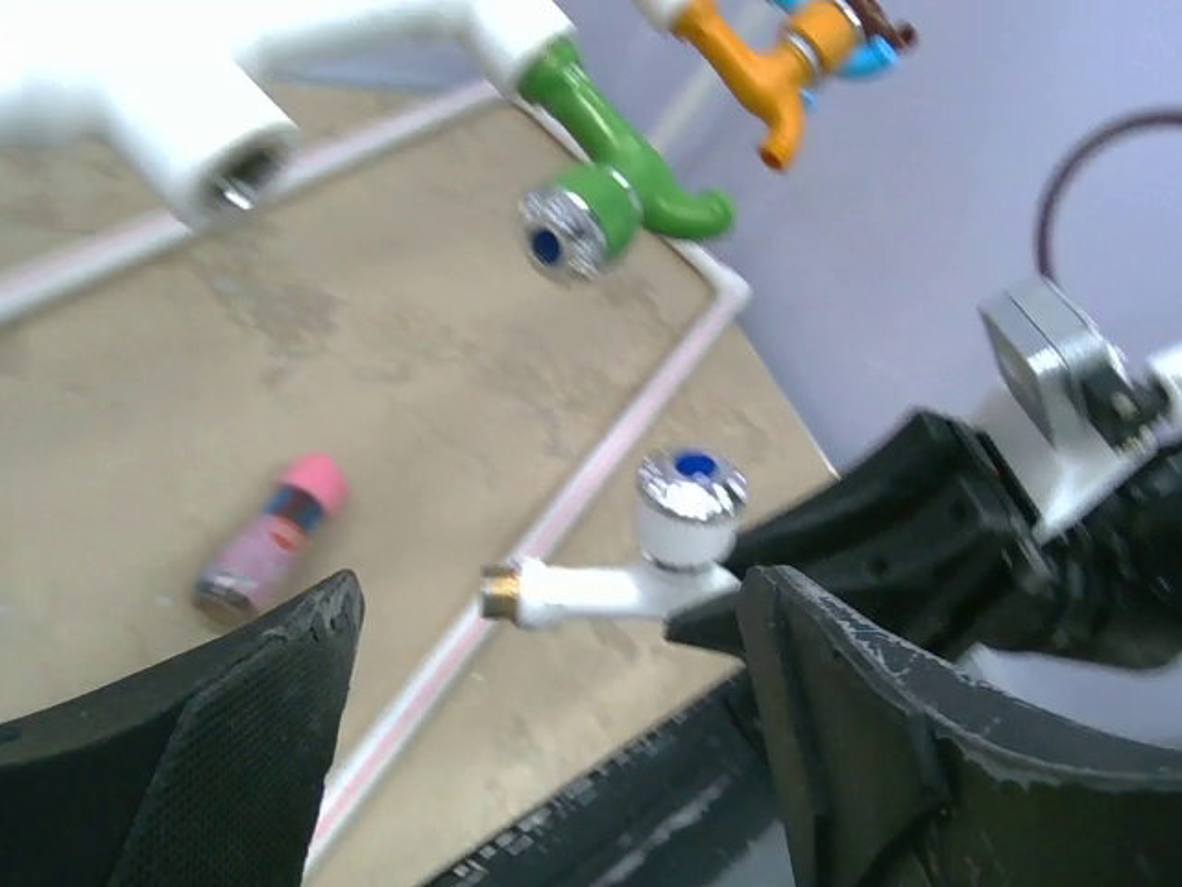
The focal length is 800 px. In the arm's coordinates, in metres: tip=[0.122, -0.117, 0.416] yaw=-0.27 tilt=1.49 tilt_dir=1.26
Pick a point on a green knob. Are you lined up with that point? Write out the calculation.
Green knob: pixel (617, 194)
Going straight down, the gripper lands at: (223, 885)
Offset right in the picture ~ 0.026 m
Offset up in the picture ~ 0.170 m
Picture right, in the arm's axes = (cos(yaw), sin(yaw)) = (cos(-0.27), sin(-0.27)) = (0.964, -0.267)
Picture up, in the arm's axes = (-sin(yaw), cos(yaw)) = (0.267, 0.964)
Move = offset right * picture right + offset up * picture up = 0.026 * (0.964, -0.267) + 0.170 * (0.267, 0.964) = (0.070, 0.157) m
New position = tip + move = (0.122, -0.117) + (0.070, 0.157) = (0.192, 0.040) m
Length of the move = sqrt(0.070**2 + 0.157**2) = 0.172 m
Lined up (within 0.02 m)? 0.172 >= 0.02, so no
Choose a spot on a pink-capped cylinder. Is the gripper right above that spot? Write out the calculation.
Pink-capped cylinder: pixel (242, 581)
Going straight down, the gripper lands at: (223, 885)
Offset right in the picture ~ -0.039 m (measured parallel to the ground, though from here the point appears right of the landing spot)
Offset up in the picture ~ 0.152 m
Picture right, in the arm's axes = (cos(yaw), sin(yaw)) = (cos(-0.27), sin(-0.27)) = (0.964, -0.267)
Picture up, in the arm's axes = (-sin(yaw), cos(yaw)) = (0.267, 0.964)
Move = offset right * picture right + offset up * picture up = -0.039 * (0.964, -0.267) + 0.152 * (0.267, 0.964) = (0.003, 0.157) m
New position = tip + move = (0.122, -0.117) + (0.003, 0.157) = (0.125, 0.040) m
Length of the move = sqrt(0.003**2 + 0.157**2) = 0.157 m
Lined up (within 0.02 m)? 0.157 >= 0.02, so no
